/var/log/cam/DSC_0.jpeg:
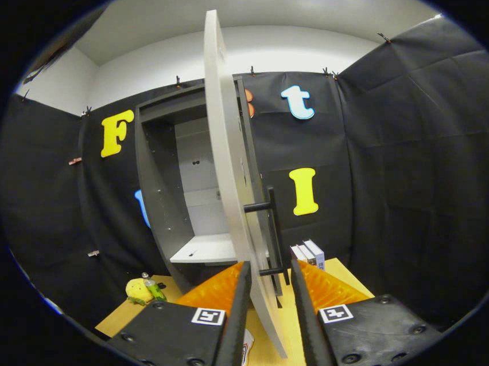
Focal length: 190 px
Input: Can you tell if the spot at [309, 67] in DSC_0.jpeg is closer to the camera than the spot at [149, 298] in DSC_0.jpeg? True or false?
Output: False
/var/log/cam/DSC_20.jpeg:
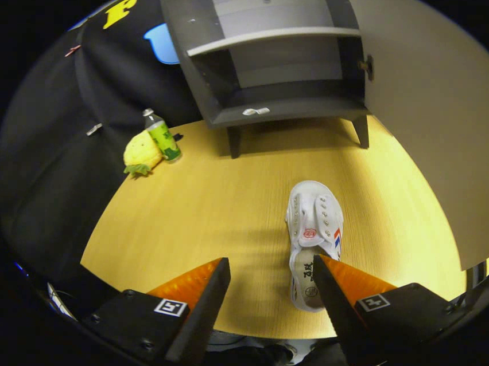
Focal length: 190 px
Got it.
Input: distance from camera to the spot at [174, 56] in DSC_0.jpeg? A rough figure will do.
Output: It's 929 mm away.
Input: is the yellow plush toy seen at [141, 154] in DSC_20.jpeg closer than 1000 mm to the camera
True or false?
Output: True
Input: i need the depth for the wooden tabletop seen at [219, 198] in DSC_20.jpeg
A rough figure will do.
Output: The camera is 351 mm from the wooden tabletop seen at [219, 198] in DSC_20.jpeg.
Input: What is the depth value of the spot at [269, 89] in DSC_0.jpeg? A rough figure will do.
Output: Somewhere near 928 mm.
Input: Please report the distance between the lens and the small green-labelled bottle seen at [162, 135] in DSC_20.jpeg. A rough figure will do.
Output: The depth is 437 mm.
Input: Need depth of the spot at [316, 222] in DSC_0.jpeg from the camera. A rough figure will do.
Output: 984 mm or so.
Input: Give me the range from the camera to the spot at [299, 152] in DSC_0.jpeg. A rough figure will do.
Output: Depth: 968 mm.
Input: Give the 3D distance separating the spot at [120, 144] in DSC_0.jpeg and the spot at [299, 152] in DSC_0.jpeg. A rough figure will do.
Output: Approximately 1022 mm.
